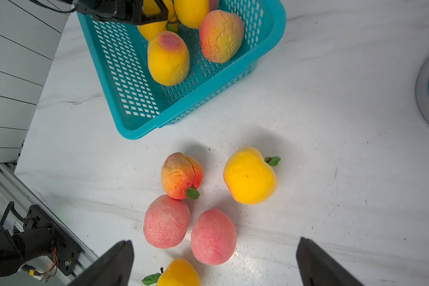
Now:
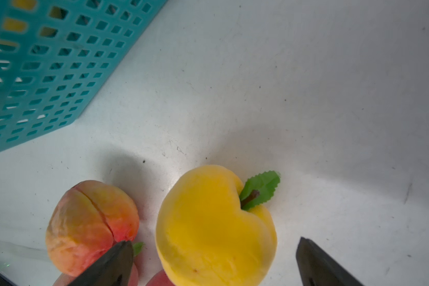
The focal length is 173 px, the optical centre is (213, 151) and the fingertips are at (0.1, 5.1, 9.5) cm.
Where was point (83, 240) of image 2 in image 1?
[186, 172]
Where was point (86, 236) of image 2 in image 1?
[187, 171]
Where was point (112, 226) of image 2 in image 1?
[196, 172]
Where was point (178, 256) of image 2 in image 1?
[240, 170]
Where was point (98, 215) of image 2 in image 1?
[191, 165]
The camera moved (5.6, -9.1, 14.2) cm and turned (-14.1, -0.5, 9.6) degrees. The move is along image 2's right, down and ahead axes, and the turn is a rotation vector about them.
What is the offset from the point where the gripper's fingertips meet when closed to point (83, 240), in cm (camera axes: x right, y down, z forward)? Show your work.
Match in image 1: (186, 172)
Lens distortion: small
Corrected for the turn = (186, 172) rotated by (14.1, 0.5, -9.6) degrees = (188, 133)
Shift in y = 133 - 240 = -107 px
Pixels from centre = 133 - 151 = -18 px
Depth = (focal length × move down - pixels from centre × move ahead) / shift = (173 × (-9.1) - (-18) × 14.2) / (-107) = (-1574.3 - (-255.6)) / (-107) = -1318.7 / (-107) = 12.3 cm
Right of the camera ≈ -9.2 cm
Down from the camera ≈ 5.8 cm
Offset = (right, down, depth) - fingertips = (-9.2, 5.8, 12.3) - (0.1, 5.1, 9.5) = (-9.3, 0.7, 2.8) cm
Between the fingers? no
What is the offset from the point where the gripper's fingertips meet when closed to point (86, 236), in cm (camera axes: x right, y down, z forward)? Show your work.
Match in image 1: (187, 171)
Lens distortion: small
Corrected for the turn = (187, 171) rotated by (14.1, 0.5, -9.6) degrees = (189, 132)
Shift in y = 132 - 236 = -104 px
Pixels from centre = 132 - 151 = -19 px
Depth = (focal length × move down - pixels from centre × move ahead) / shift = (173 × (-9.1) - (-19) × 14.2) / (-104) = (-1574.3 - (-269.8)) / (-104) = -1304.5 / (-104) = 12.5 cm
Right of the camera ≈ -9.1 cm
Down from the camera ≈ 5.7 cm
Offset = (right, down, depth) - fingertips = (-9.1, 5.7, 12.5) - (0.1, 5.1, 9.5) = (-9.2, 0.6, 3.0) cm
Between the fingers? no
